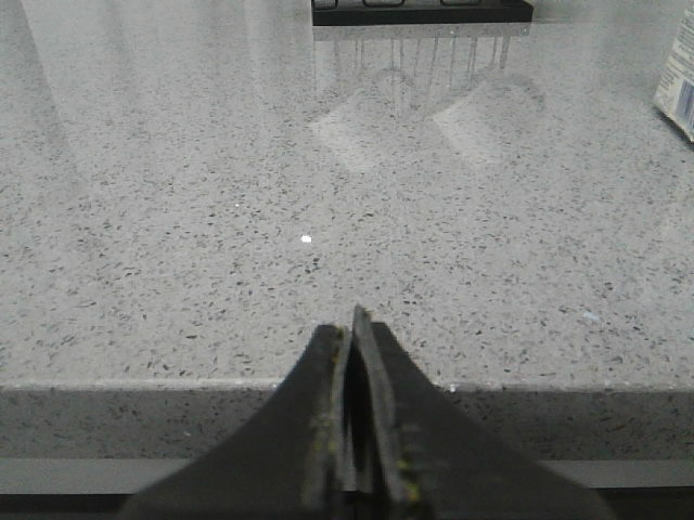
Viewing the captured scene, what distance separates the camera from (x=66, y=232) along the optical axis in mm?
234

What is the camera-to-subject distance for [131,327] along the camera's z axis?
0.185 m

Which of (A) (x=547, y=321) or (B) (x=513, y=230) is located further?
(B) (x=513, y=230)

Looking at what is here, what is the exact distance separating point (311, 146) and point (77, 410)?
0.186 meters

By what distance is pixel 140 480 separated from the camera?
6.79 inches

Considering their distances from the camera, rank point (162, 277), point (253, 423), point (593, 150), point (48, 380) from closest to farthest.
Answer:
point (253, 423) → point (48, 380) → point (162, 277) → point (593, 150)

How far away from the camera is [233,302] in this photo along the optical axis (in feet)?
0.640

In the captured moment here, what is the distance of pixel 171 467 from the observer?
175 millimetres

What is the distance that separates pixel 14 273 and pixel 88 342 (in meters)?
0.058

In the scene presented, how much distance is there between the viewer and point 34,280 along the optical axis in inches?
8.14

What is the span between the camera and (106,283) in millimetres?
205

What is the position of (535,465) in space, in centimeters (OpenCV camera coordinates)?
(2.3, 2.8, 6.5)

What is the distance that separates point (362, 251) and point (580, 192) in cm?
11.8

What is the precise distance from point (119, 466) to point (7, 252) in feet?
0.348

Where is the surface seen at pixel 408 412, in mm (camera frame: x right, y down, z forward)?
(9, 26, 79)

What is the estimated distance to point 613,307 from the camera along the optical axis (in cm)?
19.2

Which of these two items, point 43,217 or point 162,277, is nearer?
point 162,277

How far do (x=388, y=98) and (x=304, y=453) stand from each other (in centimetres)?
33.0

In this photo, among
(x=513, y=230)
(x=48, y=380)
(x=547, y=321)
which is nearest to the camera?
(x=48, y=380)

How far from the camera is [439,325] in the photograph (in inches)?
7.28

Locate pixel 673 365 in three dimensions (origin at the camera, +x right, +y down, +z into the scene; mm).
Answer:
(103, 41, 170)

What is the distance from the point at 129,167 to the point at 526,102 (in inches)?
10.08

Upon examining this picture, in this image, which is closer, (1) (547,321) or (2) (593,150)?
(1) (547,321)
